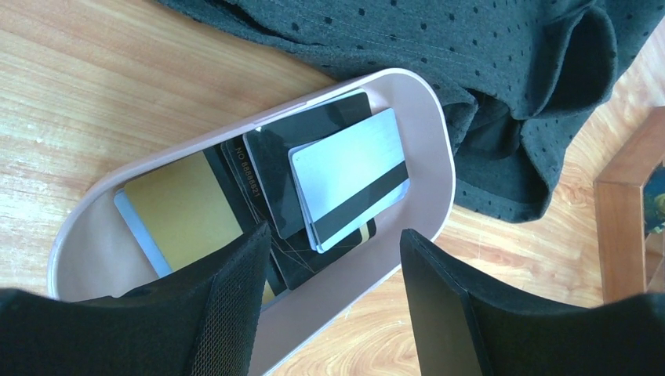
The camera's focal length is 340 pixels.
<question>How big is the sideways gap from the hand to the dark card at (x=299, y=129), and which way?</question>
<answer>left 1.9cm</answer>
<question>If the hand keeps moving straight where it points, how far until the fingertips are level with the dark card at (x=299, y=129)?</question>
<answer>4.7cm</answer>
